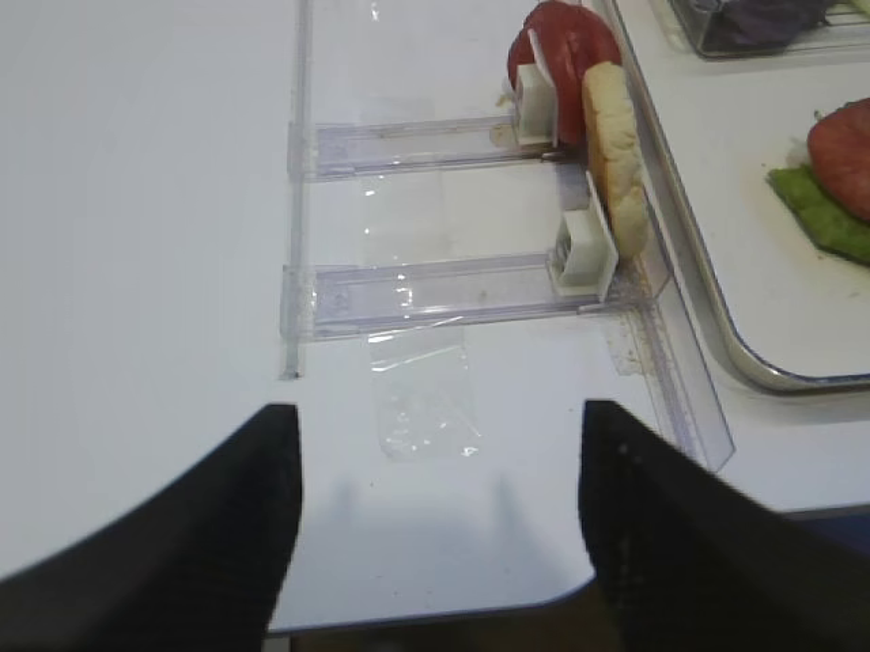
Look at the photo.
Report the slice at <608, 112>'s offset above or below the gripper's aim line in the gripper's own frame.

Move 0.040 m up.

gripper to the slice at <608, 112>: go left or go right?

It's right for the slice at <608, 112>.

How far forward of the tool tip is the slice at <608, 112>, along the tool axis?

Close to 0.180 m.

